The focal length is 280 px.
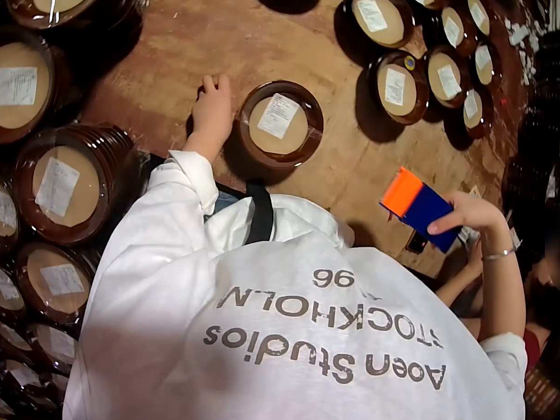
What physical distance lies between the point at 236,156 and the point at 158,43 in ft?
0.861

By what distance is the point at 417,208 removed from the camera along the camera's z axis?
349 mm

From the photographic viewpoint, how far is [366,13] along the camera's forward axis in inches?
17.02

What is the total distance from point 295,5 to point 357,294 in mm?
515

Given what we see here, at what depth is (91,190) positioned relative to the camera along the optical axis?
296 millimetres

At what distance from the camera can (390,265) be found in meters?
0.347

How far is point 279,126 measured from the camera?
0.472 meters

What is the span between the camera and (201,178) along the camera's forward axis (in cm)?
35.3

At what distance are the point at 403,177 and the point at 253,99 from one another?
0.250m

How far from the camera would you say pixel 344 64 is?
0.507 m

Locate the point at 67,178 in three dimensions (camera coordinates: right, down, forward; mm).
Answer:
(-270, -37, 283)

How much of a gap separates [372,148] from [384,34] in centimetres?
24.8

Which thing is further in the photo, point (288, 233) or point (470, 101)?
point (470, 101)

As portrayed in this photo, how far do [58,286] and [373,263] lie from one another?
18.01 inches

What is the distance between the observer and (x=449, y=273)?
0.824m

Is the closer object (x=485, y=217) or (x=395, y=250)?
(x=485, y=217)

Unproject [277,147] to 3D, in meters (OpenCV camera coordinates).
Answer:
(-0.004, -0.106, 0.473)

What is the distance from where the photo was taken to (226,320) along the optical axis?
0.207 m

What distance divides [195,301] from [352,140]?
0.450 metres

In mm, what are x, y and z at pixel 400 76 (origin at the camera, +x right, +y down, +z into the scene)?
(255, -268, 497)
